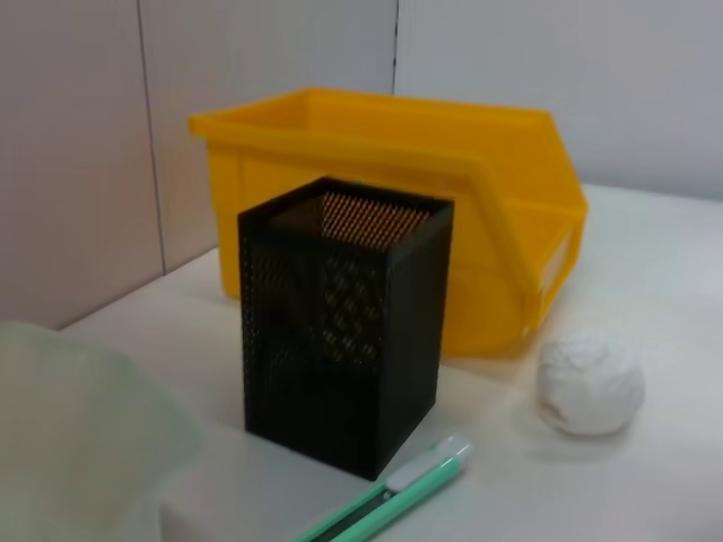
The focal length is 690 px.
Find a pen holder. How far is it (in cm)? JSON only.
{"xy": [345, 340], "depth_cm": 28.5}
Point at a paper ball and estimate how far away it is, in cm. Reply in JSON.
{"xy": [590, 383], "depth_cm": 31.9}
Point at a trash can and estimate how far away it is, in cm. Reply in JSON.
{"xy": [452, 168], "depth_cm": 34.2}
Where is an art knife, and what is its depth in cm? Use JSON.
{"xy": [395, 498], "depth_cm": 28.2}
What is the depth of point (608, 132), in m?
0.737
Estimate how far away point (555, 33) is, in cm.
72.2
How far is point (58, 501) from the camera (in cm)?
27.5
